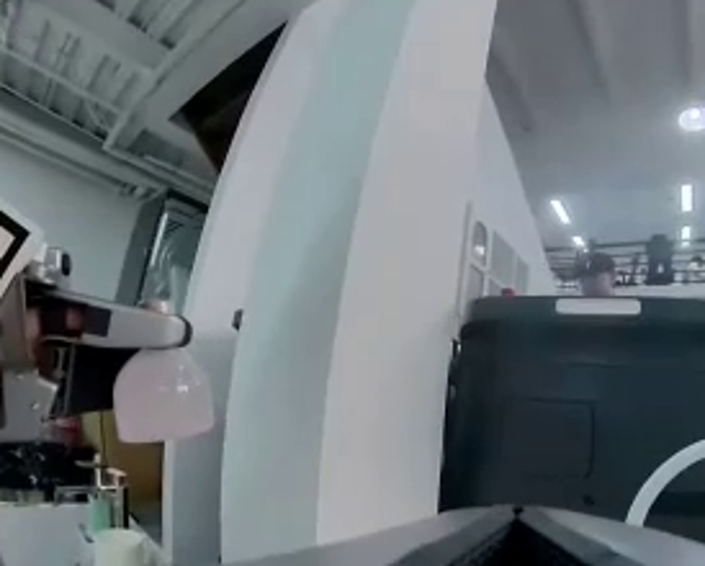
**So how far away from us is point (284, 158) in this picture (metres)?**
0.646 metres

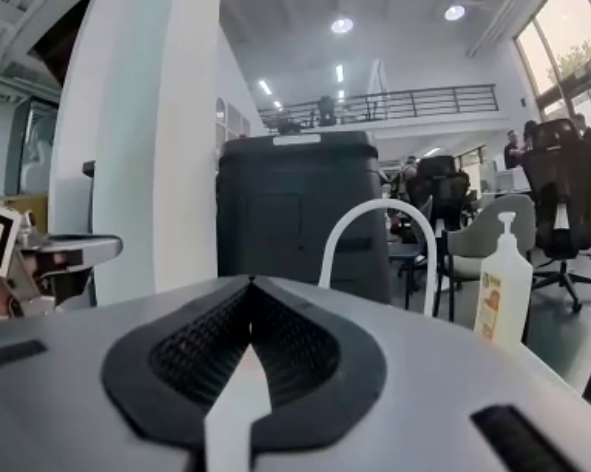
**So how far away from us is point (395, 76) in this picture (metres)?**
4.652 metres

